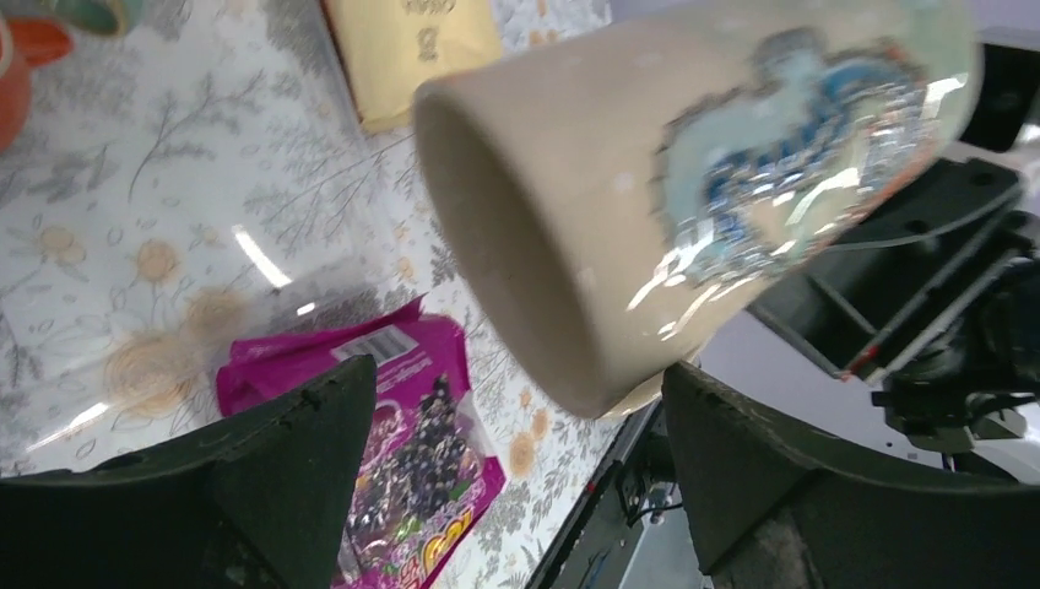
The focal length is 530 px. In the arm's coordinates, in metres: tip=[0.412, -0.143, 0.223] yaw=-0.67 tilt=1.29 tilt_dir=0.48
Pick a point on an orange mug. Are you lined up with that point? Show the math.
Orange mug: pixel (33, 37)
Spot straight below the gripper: (183, 383)
Gap right in the image ≈ -0.084 m
Gap up in the image ≈ 0.126 m
Image right, in the arm's axes = (cos(yaw), sin(yaw)) = (cos(-0.67), sin(-0.67)) = (0.784, -0.621)
Image up, in the arm's axes = (-sin(yaw), cos(yaw)) = (0.621, 0.784)
Move = gap right * image right + gap up * image up = -0.084 * (0.784, -0.621) + 0.126 * (0.621, 0.784) = (0.012, 0.151) m
Goal = tip + move = (0.412, -0.143) + (0.012, 0.151) = (0.424, 0.008) m
Length of the move = sqrt(0.012^2 + 0.151^2) = 0.151 m
Lined up (within 0.02 m)? 0.151 >= 0.02, so no
